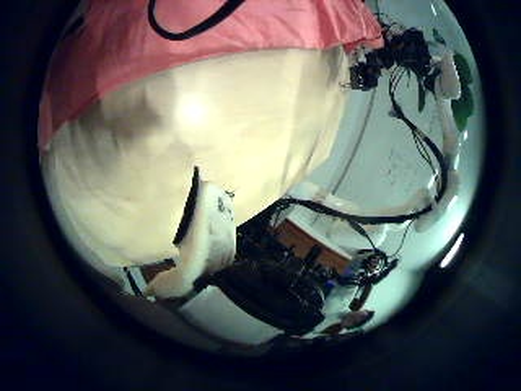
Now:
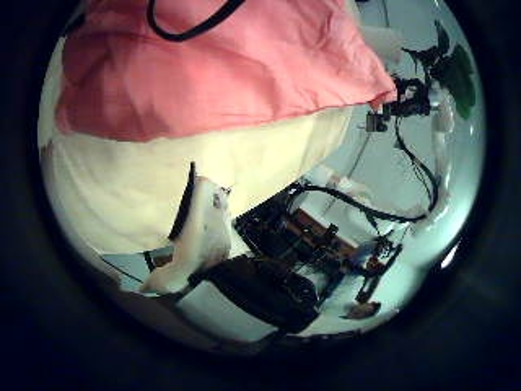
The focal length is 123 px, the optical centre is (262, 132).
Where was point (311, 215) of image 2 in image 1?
[299, 226]
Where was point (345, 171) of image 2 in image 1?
[330, 187]
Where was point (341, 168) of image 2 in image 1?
[326, 183]
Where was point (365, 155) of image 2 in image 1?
[352, 168]
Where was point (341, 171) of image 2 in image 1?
[326, 187]
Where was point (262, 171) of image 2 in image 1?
[234, 200]
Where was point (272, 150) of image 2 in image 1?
[243, 179]
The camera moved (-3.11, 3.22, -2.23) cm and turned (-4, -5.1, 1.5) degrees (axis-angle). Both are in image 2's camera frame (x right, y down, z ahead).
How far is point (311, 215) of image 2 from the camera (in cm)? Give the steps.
In image 1: (299, 226)
Lens distortion: too large to triangulate
Depth: about 140.8 cm
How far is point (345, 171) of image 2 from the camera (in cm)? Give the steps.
In image 1: (330, 187)
Lens distortion: too large to triangulate
Depth: about 112.3 cm
